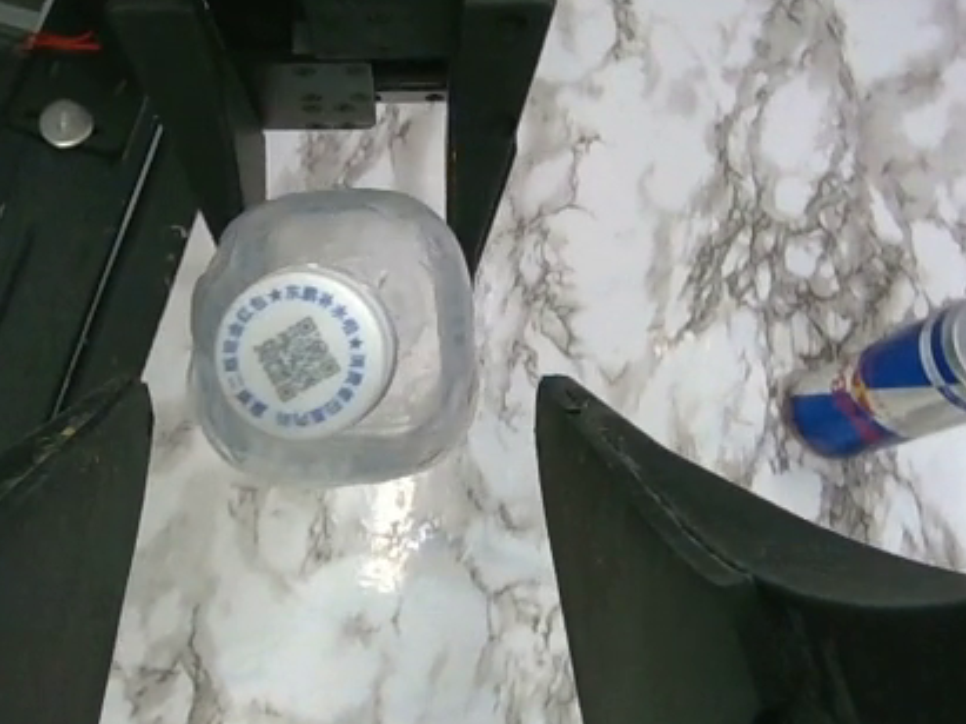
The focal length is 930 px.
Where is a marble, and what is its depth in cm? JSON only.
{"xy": [807, 128], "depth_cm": 60.8}
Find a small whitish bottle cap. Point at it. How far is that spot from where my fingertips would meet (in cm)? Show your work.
Where the fingertips would meet: at (339, 402), depth ≈ 14.9 cm
Small whitish bottle cap: at (306, 344), depth ≈ 15.3 cm
Forward = object depth - fingertip depth = 15.3 - 14.9 = 0.4 cm
Right of the fingertips ≈ -0.6 cm
Down from the fingertips ≈ -0.9 cm
Total distance = √(forward² + right² + down²) = √(0.4² + (-0.6)² + (-0.9)²) = 1.2 cm
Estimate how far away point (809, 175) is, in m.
0.594
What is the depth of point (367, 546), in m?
0.469
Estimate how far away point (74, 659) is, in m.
0.112
